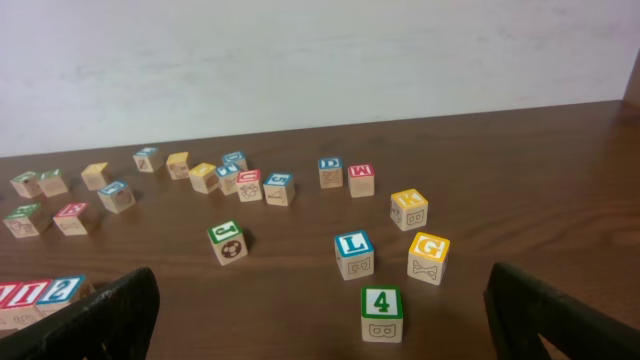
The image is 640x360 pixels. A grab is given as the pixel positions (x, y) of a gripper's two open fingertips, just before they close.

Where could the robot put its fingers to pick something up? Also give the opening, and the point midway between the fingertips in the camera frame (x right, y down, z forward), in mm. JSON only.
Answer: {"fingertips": [[327, 267], [380, 255]], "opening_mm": 53, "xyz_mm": [36, 81, 313]}

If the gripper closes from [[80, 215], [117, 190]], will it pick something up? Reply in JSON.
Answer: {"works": false, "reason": "finger_hits_object"}

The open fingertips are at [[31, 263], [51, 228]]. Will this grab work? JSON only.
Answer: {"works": false, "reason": "misses"}

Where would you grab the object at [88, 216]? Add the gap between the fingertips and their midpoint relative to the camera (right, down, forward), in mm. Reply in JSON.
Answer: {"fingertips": [[57, 241], [98, 210]], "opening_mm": 61, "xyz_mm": [-303, 60, 411]}

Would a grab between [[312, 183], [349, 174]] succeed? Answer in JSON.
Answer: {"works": true}

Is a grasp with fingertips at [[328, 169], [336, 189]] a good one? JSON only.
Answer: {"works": true}

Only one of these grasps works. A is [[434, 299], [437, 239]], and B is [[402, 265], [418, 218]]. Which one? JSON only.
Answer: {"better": "A", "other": "finger_hits_object"}

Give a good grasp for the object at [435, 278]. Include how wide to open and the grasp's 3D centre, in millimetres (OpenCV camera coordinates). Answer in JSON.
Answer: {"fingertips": [[400, 255], [458, 274]], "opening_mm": 53, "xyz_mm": [104, 80, 301]}

